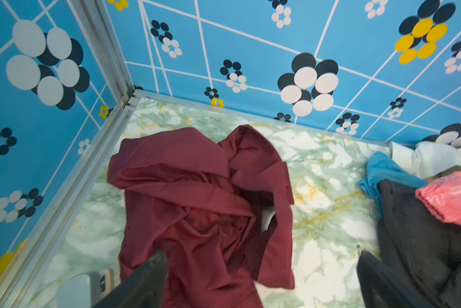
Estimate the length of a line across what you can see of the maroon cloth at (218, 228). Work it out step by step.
Physical span ≈ 24.5 cm
Edges: (122, 241), (292, 219)
Span in the image = √((292 - 122)² + (241 - 219)²) = 171 px
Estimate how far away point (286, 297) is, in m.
0.34
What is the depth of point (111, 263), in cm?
31.1
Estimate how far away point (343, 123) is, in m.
0.59
